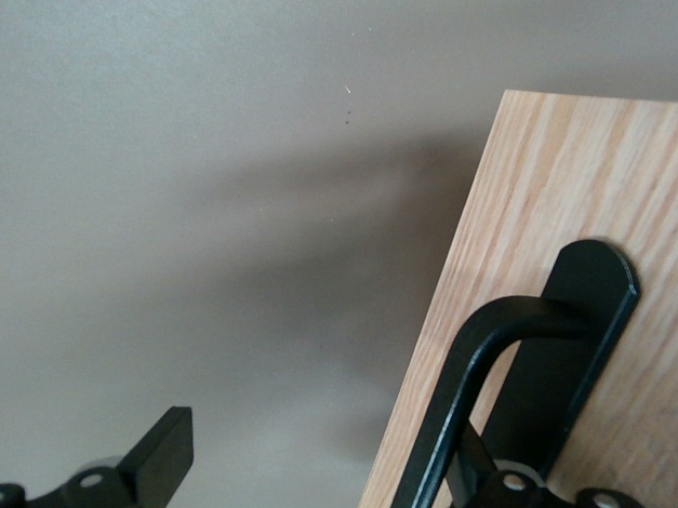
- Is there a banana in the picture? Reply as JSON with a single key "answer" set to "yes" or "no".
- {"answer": "no"}
- How far does the handle seen at <470, 373> lie from the point of view of this shot? Roughly is fine.
- 12 cm
- Depth reading at pixel <344, 146>? Roughly is fine.
- 33 cm
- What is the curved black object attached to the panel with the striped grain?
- a handle
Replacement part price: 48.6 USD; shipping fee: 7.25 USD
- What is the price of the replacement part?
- 48.6 USD
- Depth estimate for pixel <70, 65>, please. Roughly is fine.
- 28 cm
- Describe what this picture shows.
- A light wooden board with a black handle rests over a plain grey surface, with black gripper parts along the bottom edge.
